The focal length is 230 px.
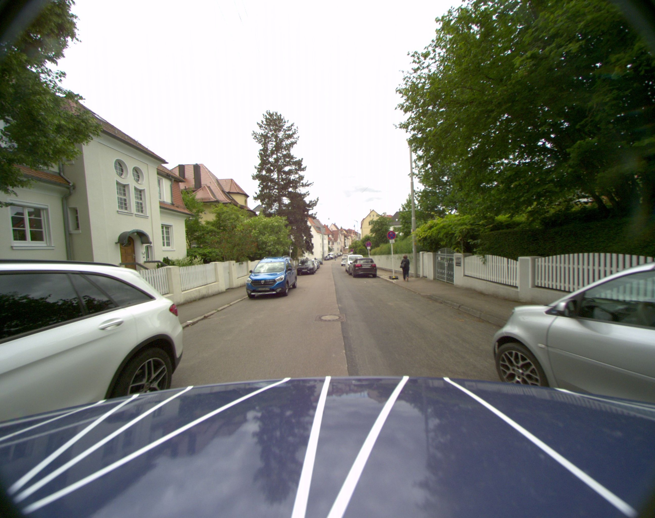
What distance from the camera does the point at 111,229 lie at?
11.3 metres

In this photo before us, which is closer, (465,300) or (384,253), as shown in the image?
(465,300)

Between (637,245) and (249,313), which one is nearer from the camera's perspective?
(637,245)

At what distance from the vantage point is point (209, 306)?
29.2ft

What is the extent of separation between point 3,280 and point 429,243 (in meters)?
16.6

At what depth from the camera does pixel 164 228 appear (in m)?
16.5

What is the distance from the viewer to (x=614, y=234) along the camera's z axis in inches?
193

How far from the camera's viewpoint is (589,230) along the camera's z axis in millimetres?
6138

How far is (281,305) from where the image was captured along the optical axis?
341 inches

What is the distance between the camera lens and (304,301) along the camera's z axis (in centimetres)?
923

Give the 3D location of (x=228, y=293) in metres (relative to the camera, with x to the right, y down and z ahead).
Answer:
(-5.44, 1.72, 12.41)

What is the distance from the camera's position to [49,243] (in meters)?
9.66

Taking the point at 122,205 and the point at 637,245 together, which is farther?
the point at 122,205

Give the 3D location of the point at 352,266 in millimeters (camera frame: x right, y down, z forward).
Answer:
(1992, 432, 19710)

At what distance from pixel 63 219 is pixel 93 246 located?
62.8 inches

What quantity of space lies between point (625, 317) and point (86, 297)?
4456 millimetres

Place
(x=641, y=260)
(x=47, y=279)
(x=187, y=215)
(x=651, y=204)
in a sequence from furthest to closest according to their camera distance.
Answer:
1. (x=187, y=215)
2. (x=47, y=279)
3. (x=651, y=204)
4. (x=641, y=260)

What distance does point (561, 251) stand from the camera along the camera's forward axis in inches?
240

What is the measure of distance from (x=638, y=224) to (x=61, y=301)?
417 inches

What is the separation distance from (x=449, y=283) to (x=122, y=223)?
17143 mm

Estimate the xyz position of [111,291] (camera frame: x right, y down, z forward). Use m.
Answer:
(-2.19, 0.30, 2.32)

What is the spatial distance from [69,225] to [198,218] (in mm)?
11742

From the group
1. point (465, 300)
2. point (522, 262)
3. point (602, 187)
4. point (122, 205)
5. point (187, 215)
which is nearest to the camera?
point (602, 187)
